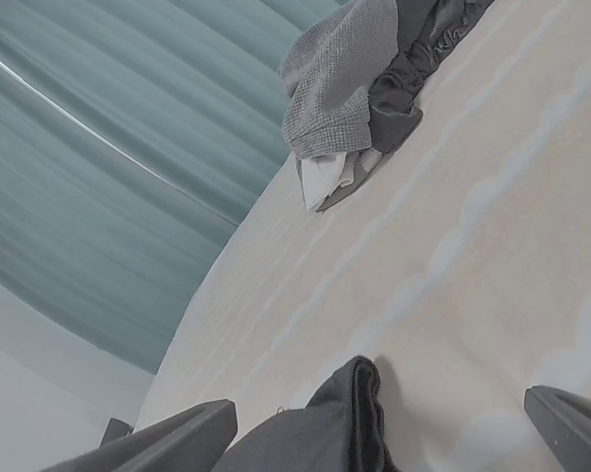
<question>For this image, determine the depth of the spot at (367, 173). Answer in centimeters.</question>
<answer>About 27.9 centimeters.</answer>
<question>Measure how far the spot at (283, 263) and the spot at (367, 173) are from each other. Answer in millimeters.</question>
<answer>Best guess: 149 millimeters.</answer>
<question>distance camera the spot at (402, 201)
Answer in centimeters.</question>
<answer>The spot at (402, 201) sits about 19.4 centimeters away.</answer>
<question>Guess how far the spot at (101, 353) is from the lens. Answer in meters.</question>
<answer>About 2.349 meters from the camera.</answer>
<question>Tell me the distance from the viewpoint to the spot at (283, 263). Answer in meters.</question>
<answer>The camera is 0.371 meters from the spot at (283, 263).</answer>
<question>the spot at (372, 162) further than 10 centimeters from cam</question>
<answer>Yep</answer>
